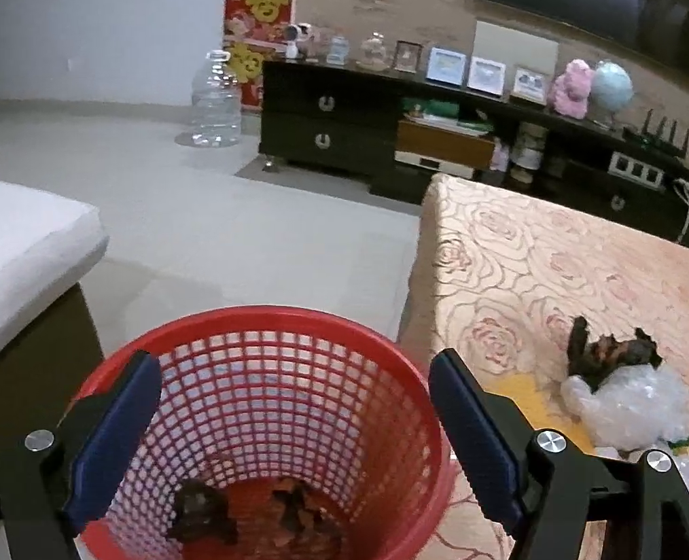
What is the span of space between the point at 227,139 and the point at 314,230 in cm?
81.3

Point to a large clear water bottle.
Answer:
(215, 104)

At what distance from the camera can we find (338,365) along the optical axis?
0.944 ft

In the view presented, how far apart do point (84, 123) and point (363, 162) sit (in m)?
1.634

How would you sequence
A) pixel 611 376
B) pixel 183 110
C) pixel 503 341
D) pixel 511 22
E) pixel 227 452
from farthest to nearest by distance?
1. pixel 183 110
2. pixel 511 22
3. pixel 503 341
4. pixel 227 452
5. pixel 611 376

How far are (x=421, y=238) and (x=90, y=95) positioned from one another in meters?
2.387

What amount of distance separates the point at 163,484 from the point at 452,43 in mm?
1805

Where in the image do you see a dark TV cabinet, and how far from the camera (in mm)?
(361, 127), 1405 mm

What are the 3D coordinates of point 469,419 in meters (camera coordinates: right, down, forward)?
(0.029, 0.032, 0.091)

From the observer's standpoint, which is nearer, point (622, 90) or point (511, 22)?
point (622, 90)

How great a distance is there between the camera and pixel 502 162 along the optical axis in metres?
1.557

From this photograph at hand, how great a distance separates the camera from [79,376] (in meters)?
0.504

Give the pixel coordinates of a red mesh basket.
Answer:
[272, 450]

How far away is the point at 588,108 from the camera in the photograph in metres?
1.286

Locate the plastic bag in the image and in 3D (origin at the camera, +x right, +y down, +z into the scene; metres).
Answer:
[626,403], at (0.207, 0.092, 0.247)

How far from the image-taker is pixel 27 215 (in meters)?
0.389

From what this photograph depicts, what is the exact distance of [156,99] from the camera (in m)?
1.970

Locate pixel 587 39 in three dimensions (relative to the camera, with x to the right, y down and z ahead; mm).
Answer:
(1076, -977, 1357)

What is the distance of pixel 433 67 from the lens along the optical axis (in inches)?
51.08

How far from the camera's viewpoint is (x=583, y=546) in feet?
0.708

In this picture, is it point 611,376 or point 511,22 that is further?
point 511,22
